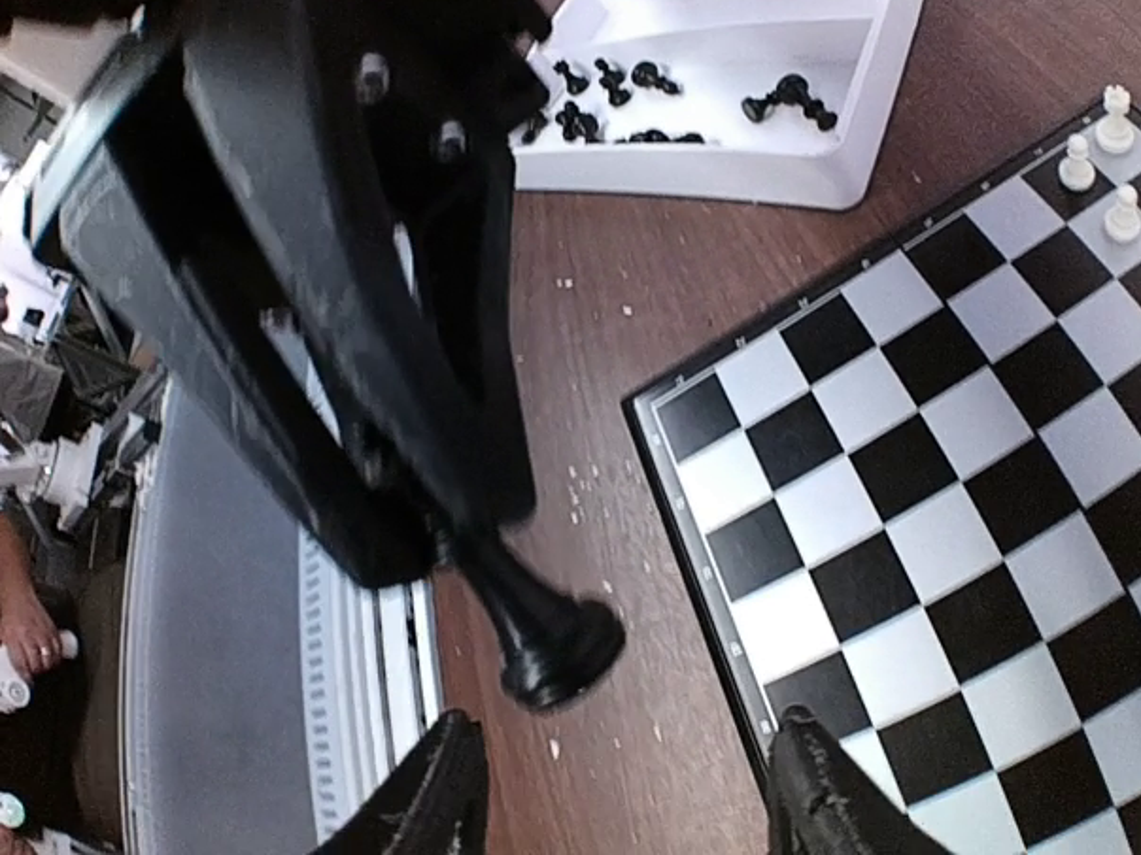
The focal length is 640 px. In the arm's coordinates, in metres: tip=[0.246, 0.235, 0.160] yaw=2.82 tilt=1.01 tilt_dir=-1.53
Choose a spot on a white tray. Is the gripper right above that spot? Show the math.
White tray: pixel (841, 29)
Going straight down, the gripper lands at: (818, 716)
Gap right in the image: about 0.078 m
Gap up in the image: about 0.315 m
Image right, in the arm's axes = (cos(yaw), sin(yaw)) = (cos(2.82), sin(2.82)) = (-0.949, 0.316)
Image up, in the arm's axes = (-sin(yaw), cos(yaw)) = (-0.316, -0.949)
Move = gap right * image right + gap up * image up = 0.078 * (-0.949, 0.316) + 0.315 * (-0.316, -0.949) = (-0.174, -0.274) m
Goal = tip + move = (0.246, 0.235) + (-0.174, -0.274) = (0.072, -0.039) m
Distance to move = sqrt((-0.174)^2 + (-0.274)^2) = 0.325 m
Lined up (within 0.02 m)? 0.325 >= 0.02, so no
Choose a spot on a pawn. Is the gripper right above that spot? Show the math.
Pawn: pixel (1077, 170)
Going straight down, the gripper lands at: (818, 716)
Gap right in the image: about 0.149 m
Gap up in the image: about 0.180 m
Image right, in the arm's axes = (cos(yaw), sin(yaw)) = (cos(2.82), sin(2.82)) = (-0.949, 0.316)
Image up, in the arm's axes = (-sin(yaw), cos(yaw)) = (-0.316, -0.949)
Move = gap right * image right + gap up * image up = 0.149 * (-0.949, 0.316) + 0.180 * (-0.316, -0.949) = (-0.198, -0.124) m
Goal = tip + move = (0.246, 0.235) + (-0.198, -0.124) = (0.048, 0.111) m
Distance to move = sqrt((-0.198)^2 + (-0.124)^2) = 0.234 m
Lined up (within 0.02 m)? 0.234 >= 0.02, so no
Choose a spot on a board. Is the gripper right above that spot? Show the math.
Board: pixel (930, 478)
Going straight down, the gripper lands at: (818, 716)
Gap right in the image: about 0.051 m
Gap up in the image: about 0.076 m
Image right, in the arm's axes = (cos(yaw), sin(yaw)) = (cos(2.82), sin(2.82)) = (-0.949, 0.316)
Image up, in the arm's axes = (-sin(yaw), cos(yaw)) = (-0.316, -0.949)
Move = gap right * image right + gap up * image up = 0.051 * (-0.949, 0.316) + 0.076 * (-0.316, -0.949) = (-0.072, -0.056) m
Goal = tip + move = (0.246, 0.235) + (-0.072, -0.056) = (0.174, 0.179) m
Distance to move = sqrt((-0.072)^2 + (-0.056)^2) = 0.091 m
Lined up (within 0.02 m)? 0.091 >= 0.02, so no
